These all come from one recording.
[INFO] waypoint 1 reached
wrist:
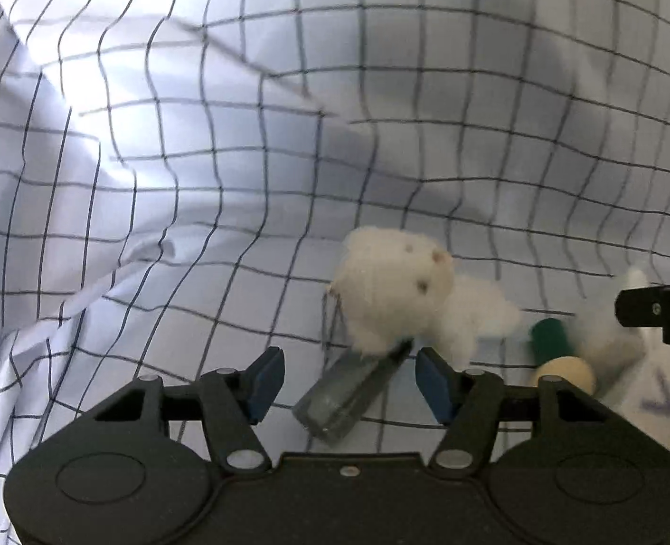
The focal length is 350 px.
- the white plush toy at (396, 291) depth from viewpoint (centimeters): 15.4
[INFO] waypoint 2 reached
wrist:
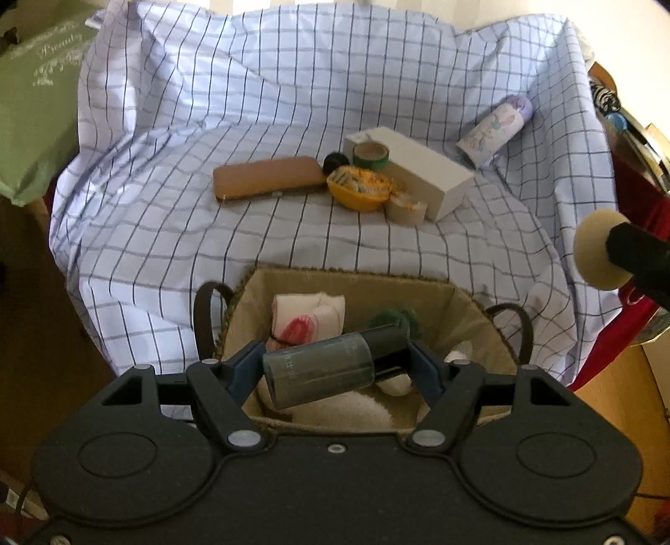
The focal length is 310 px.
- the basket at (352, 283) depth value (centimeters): 31.1
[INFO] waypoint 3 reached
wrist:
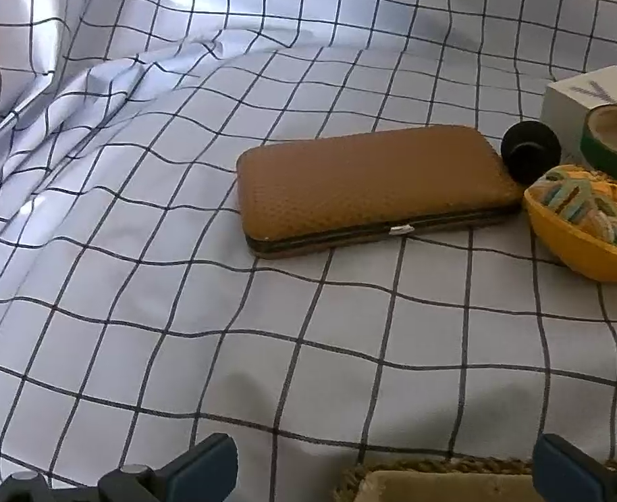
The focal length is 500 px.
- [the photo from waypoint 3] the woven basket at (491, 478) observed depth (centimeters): 16.1
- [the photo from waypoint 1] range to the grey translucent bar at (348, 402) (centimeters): 15.5
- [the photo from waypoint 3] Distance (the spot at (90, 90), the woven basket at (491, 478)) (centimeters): 35.6
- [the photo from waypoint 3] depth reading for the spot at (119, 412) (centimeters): 20.2
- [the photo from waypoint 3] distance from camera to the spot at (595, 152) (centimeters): 22.5
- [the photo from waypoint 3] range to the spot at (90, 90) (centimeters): 34.0
